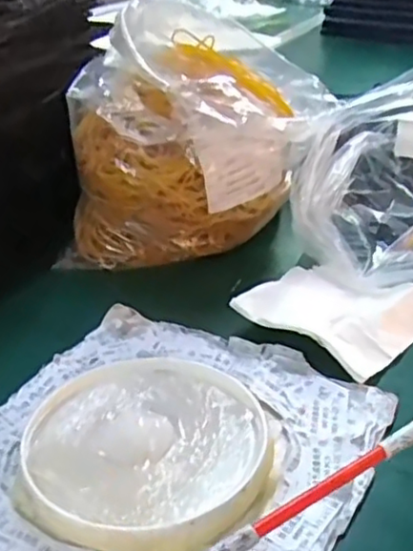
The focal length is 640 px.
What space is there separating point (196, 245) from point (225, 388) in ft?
0.519

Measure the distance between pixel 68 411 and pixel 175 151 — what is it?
20.2 cm

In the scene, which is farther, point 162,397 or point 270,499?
point 162,397

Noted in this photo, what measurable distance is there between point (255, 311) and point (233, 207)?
0.333ft

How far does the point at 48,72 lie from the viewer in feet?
1.689

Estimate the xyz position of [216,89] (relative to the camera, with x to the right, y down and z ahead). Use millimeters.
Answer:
(8, -126, 449)

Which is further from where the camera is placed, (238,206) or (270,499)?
(238,206)

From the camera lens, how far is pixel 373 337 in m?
0.401

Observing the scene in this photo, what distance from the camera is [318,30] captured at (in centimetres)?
131.1

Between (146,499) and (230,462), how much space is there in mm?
44

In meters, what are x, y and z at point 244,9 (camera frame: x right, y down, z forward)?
(0.090, -0.602, 1.512)

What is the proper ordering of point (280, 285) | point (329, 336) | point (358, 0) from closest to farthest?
point (329, 336) < point (280, 285) < point (358, 0)

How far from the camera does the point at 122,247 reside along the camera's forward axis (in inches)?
19.51

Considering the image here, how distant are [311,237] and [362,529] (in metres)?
0.239

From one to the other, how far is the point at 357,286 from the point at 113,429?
0.720ft

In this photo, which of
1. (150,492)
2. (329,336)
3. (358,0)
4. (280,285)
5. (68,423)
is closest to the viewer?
(150,492)

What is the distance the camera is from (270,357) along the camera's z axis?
0.391m

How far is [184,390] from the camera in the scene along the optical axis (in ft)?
1.162

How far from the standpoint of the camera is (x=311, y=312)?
41.1 centimetres

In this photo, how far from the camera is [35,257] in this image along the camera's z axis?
1.605 feet

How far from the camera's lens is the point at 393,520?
0.286 metres

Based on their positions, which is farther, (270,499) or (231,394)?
(231,394)

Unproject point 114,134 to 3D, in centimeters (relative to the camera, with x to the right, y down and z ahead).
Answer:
(-6.1, -9.5, 45.2)
